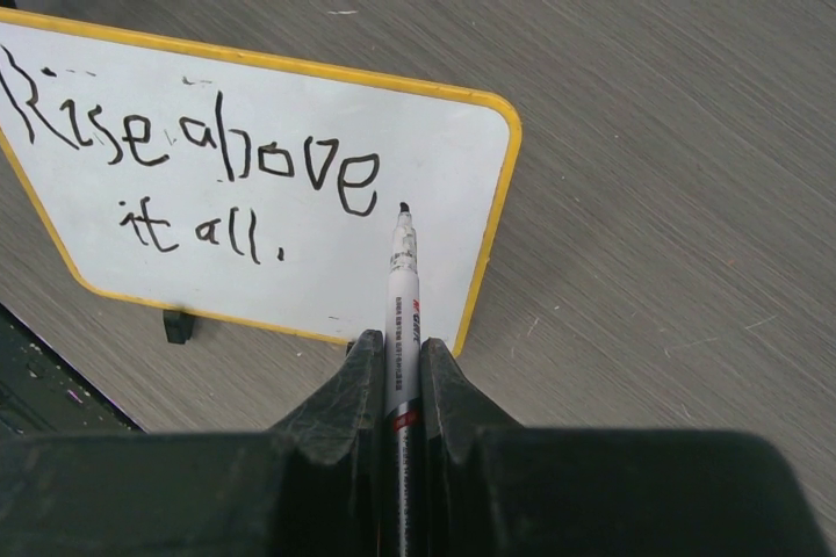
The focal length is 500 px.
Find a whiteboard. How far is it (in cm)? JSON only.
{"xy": [217, 163], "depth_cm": 28.3}
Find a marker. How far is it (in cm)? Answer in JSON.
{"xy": [402, 472], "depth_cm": 10.6}
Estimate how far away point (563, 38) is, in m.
0.43
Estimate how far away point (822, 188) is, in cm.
41.4
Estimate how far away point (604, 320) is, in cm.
40.9
